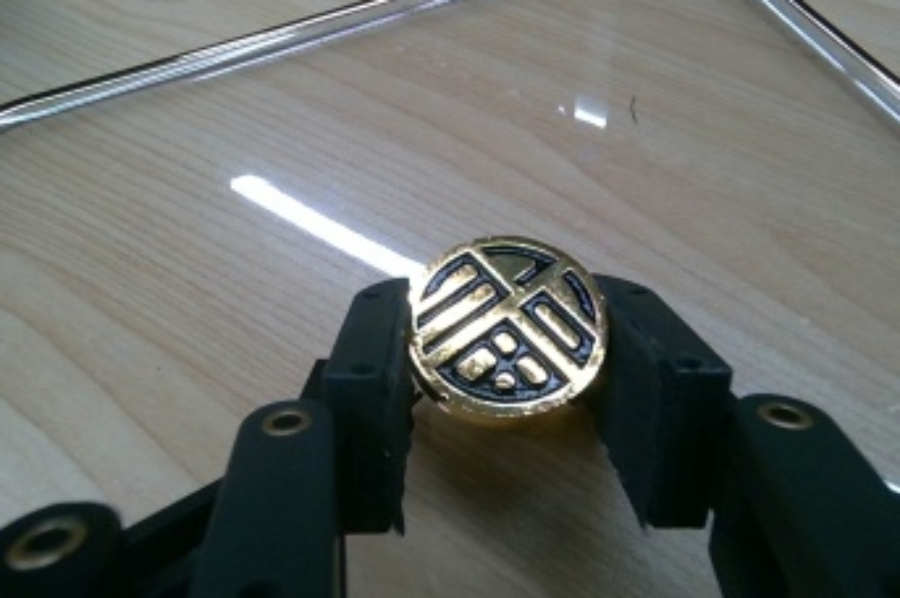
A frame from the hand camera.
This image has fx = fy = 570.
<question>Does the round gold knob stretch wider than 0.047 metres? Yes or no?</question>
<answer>no</answer>
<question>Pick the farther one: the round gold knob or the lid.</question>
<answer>lid</answer>
